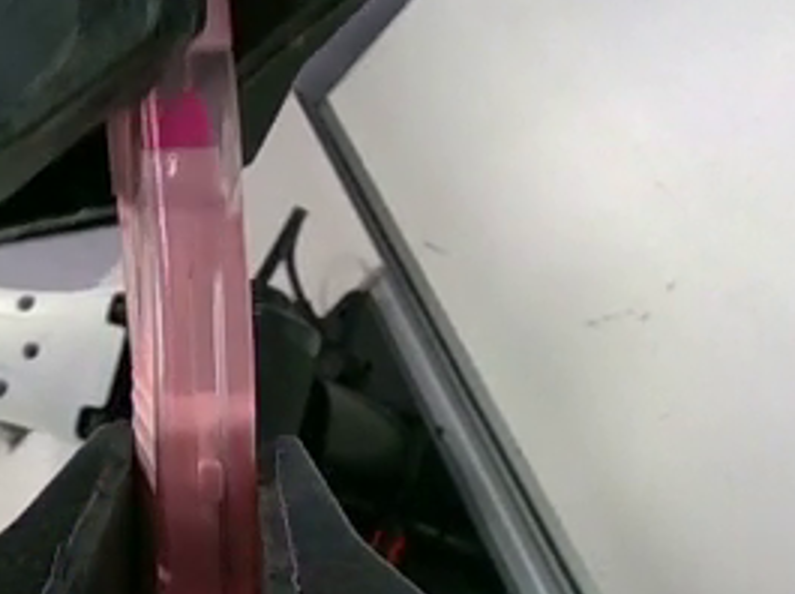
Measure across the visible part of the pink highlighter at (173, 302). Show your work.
Real size ≈ 1.3 cm
Endpoints: (128, 305), (251, 298)
Size in pixels = √((251 − 128)² + (305 − 298)²) = 123 px
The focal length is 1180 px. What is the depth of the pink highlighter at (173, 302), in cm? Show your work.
Distance = focal length × real size / size in pixels = 1180 × 1.3 / 123 = 12.5 cm
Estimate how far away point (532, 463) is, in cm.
47.8
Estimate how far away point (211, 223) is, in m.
0.120
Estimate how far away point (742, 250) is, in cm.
43.8
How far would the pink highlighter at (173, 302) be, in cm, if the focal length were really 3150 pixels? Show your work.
Distance = focal length × real size / size in pixels = 3150 × 1.3 / 123 = 33.3 cm
